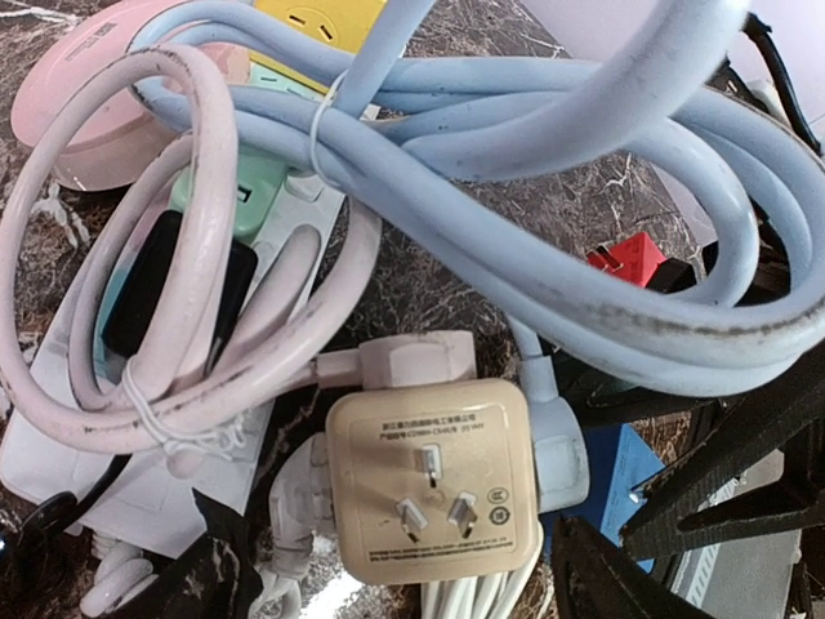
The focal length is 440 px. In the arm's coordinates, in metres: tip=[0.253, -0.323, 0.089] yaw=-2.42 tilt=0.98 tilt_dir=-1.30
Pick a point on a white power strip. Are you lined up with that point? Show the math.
White power strip: pixel (147, 510)
Going straight down, the gripper lands at: (368, 539)
Error right in the image ≈ -0.058 m
Error up in the image ≈ 0.003 m
Image right, in the arm's axes = (cos(yaw), sin(yaw)) = (cos(-2.42), sin(-2.42)) = (-0.751, -0.661)
Image up, in the arm's axes = (-sin(yaw), cos(yaw)) = (0.661, -0.751)
Move = error right × image right + error up × image up = -0.058 × (-0.751, -0.661) + 0.003 × (0.661, -0.751) = (0.046, 0.036) m
Target = tip + move = (0.253, -0.323) + (0.046, 0.036) = (0.299, -0.287) m
Distance to move = √(0.046² + 0.036²) = 0.058 m
Lined up (within 0.02 m)? 0.058 ≥ 0.02, so no
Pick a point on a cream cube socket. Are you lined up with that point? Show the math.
Cream cube socket: pixel (431, 463)
Going straight down, the gripper lands at: (368, 539)
Error right in the image ≈ 0.011 m
Error up in the image ≈ 0.021 m
Image right, in the arm's axes = (cos(yaw), sin(yaw)) = (cos(-2.42), sin(-2.42)) = (-0.751, -0.661)
Image up, in the arm's axes = (-sin(yaw), cos(yaw)) = (0.661, -0.751)
Move = error right × image right + error up × image up = 0.011 × (-0.751, -0.661) + 0.021 × (0.661, -0.751) = (0.006, -0.023) m
Target = tip + move = (0.253, -0.323) + (0.006, -0.023) = (0.259, -0.346) m
Distance to move = √(0.006² + (-0.023)²) = 0.024 m
Lined up (within 0.02 m)? 0.024 ≥ 0.02, so no
